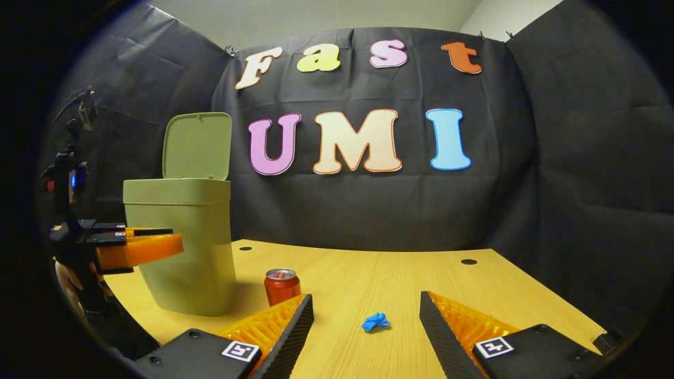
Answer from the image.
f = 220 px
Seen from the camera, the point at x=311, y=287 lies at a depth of 464 millimetres.
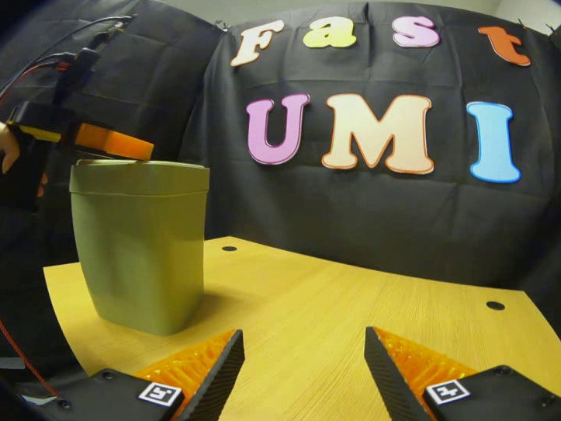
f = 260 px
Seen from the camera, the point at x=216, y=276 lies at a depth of 578 millimetres.
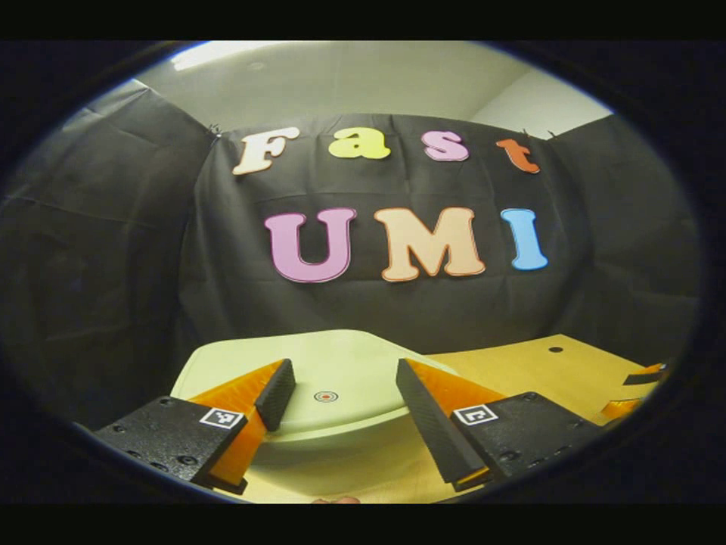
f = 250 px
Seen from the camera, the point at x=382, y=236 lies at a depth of 774 millimetres.
